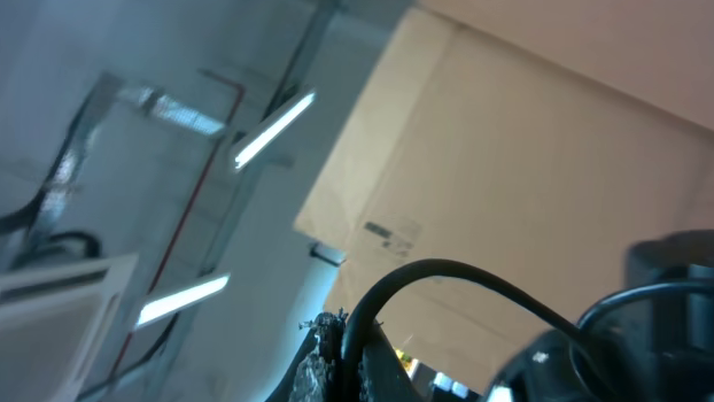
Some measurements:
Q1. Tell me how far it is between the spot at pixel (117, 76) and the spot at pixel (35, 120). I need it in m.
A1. I'd say 0.53 m.

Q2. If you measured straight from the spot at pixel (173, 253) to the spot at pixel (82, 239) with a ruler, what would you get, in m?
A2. ~1.07 m

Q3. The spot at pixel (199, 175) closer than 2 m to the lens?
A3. Nope

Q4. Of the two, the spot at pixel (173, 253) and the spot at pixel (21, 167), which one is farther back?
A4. The farther one is the spot at pixel (173, 253).

